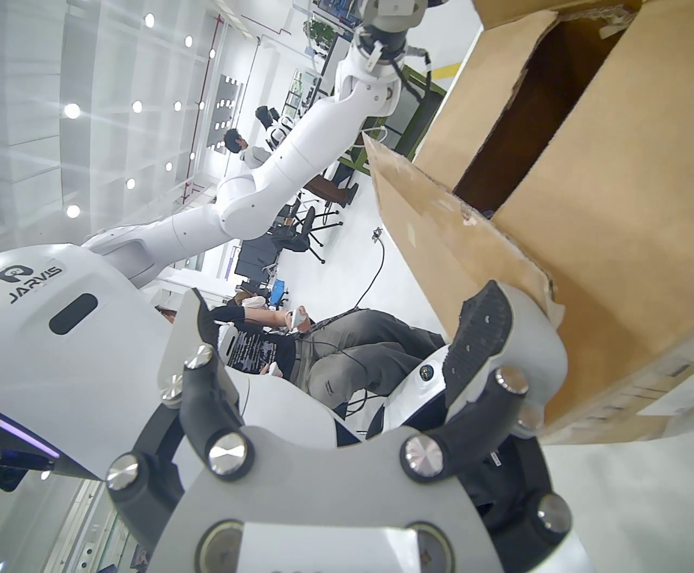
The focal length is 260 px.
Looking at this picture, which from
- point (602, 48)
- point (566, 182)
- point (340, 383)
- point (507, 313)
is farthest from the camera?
point (340, 383)

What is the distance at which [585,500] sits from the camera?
20.1cm

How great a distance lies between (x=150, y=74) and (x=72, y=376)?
620.1cm

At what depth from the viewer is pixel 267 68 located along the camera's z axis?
5.330 meters

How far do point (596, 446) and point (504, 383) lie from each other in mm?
263

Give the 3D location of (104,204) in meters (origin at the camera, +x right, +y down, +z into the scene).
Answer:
(-4.165, -1.227, 4.256)

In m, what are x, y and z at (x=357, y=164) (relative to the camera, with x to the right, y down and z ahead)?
(0.092, -0.772, 1.797)

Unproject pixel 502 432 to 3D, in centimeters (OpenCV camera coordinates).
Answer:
(4.0, 3.9, 6.2)

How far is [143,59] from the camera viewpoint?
397.5 centimetres

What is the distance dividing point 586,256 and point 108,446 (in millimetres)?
489

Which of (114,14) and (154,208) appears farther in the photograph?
(154,208)

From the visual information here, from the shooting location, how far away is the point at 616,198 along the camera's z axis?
10.9 centimetres

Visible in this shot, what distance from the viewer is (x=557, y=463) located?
0.760 ft

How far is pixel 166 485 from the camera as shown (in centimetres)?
6.2

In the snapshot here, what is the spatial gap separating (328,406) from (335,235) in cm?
262.7

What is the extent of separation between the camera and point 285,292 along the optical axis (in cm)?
451.9

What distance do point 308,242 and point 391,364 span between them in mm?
2805

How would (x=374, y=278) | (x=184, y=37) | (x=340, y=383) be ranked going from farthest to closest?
(x=184, y=37), (x=374, y=278), (x=340, y=383)

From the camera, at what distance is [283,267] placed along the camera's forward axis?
5.272 meters

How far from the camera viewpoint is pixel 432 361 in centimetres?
73.9

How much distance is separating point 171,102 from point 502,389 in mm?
6862

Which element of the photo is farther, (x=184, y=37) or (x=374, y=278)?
(x=184, y=37)
